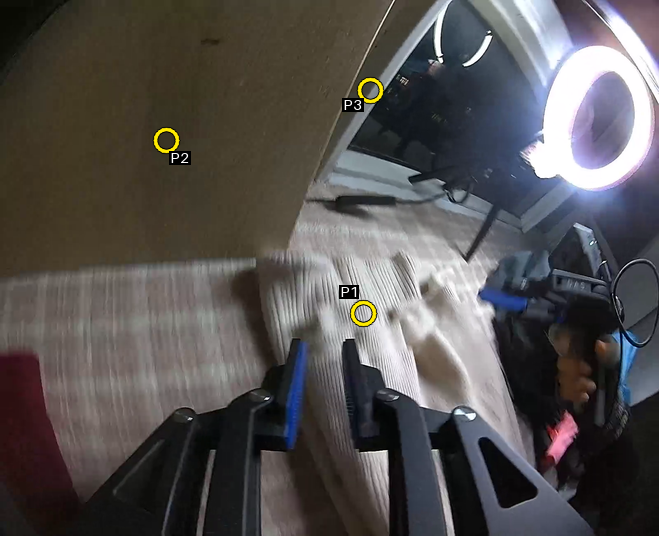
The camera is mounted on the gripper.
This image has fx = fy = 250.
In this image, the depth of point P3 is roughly 191mm.
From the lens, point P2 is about 106mm away.
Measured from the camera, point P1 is 179mm away.
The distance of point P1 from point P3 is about 207mm.
